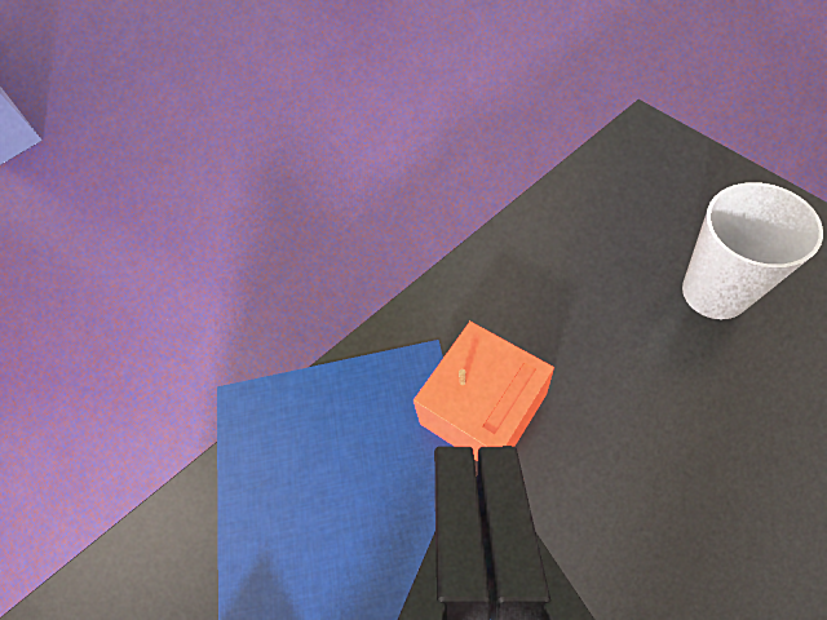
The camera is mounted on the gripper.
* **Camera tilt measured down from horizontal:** 60°
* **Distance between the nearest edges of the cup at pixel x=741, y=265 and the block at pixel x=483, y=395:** 0.16 metres
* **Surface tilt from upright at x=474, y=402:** 90°
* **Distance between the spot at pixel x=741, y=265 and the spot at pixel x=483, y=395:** 0.23 metres
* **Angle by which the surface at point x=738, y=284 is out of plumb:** 7°
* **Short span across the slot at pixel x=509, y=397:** 0.01 metres
